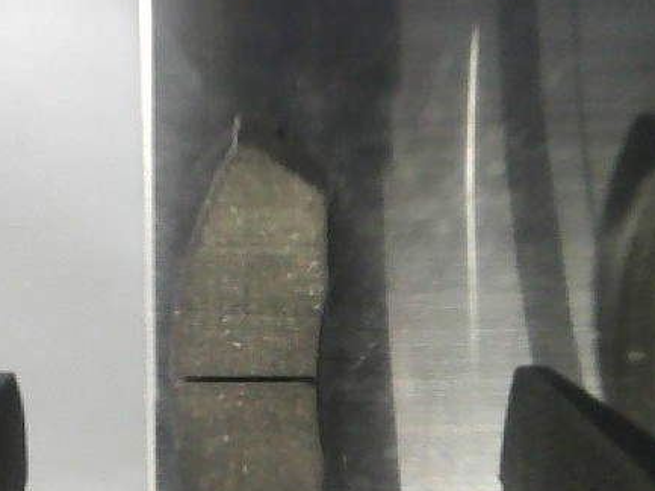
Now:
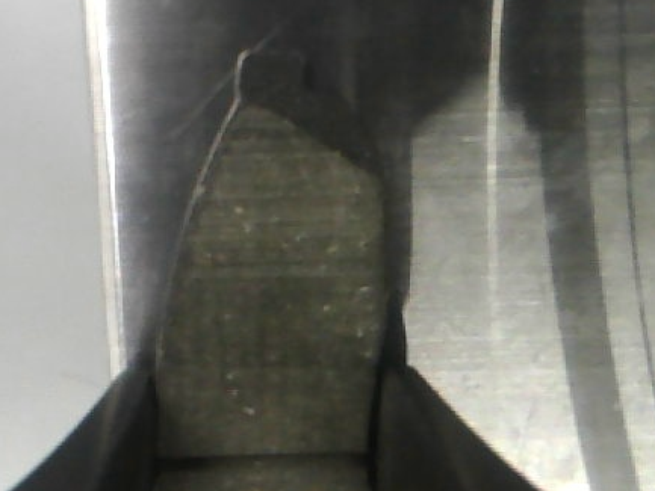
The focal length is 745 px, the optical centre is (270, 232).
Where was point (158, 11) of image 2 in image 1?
[185, 89]
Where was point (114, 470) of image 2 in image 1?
on the gripper
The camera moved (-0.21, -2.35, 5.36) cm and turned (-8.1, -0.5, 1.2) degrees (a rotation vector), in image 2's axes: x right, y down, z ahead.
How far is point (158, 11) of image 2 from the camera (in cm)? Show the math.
In image 1: (185, 89)
Lens distortion: small
Without the rotation = (185, 89) rotated by (8.1, 0.5, -1.2) degrees = (184, -22)
Disparity in y = -22 - 11 = -33 px
Pixels from centre = -22 - 232 = -254 px
Depth = (focal length * move down - pixels from centre * move ahead) / disparity = (745 * (-2.35) - (-254) * 5.36) / (-33) = (-1750.75 - (-1361.44)) / (-33) = -389.31 / (-33) = 11.8 cm
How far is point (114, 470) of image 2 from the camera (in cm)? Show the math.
In image 1: it moves with the camera, so can't triangulate
Estimated depth ~ 8.6 cm
